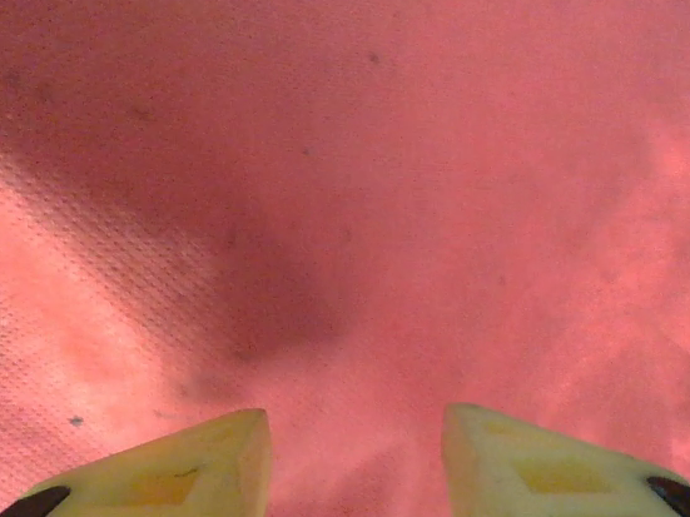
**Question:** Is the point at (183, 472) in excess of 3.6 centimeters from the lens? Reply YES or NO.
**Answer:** YES

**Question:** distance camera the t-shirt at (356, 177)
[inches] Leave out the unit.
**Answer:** 5.4

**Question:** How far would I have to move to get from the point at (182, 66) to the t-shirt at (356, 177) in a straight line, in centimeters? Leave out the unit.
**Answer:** 5.2

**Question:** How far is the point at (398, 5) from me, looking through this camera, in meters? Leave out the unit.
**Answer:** 0.132

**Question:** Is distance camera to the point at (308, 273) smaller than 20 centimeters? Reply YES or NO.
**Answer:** YES

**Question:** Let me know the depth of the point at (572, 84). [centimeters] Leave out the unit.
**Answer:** 16.4

